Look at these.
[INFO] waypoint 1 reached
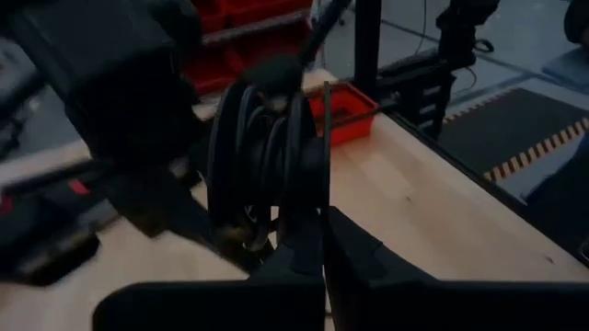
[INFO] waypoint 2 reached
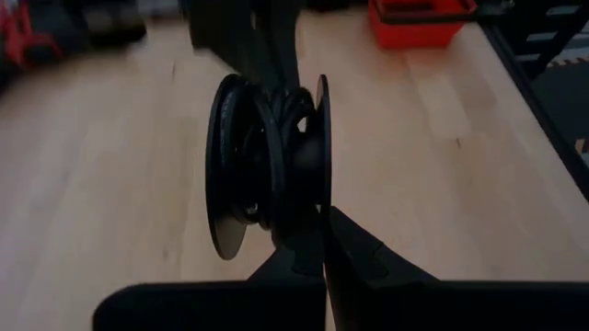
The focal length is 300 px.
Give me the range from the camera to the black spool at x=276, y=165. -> ~96 millimetres
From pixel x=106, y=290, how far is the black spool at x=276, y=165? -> ~241 millimetres
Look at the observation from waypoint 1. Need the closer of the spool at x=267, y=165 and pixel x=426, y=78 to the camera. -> the spool at x=267, y=165
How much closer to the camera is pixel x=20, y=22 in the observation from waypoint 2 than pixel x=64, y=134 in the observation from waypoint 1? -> 1889 millimetres
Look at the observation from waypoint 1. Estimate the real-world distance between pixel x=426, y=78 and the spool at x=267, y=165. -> ~616 millimetres
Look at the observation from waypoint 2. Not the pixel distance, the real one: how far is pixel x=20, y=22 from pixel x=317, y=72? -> ~382 millimetres
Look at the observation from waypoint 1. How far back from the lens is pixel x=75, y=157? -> ~559 millimetres
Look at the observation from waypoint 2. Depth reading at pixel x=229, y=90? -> ~101 millimetres
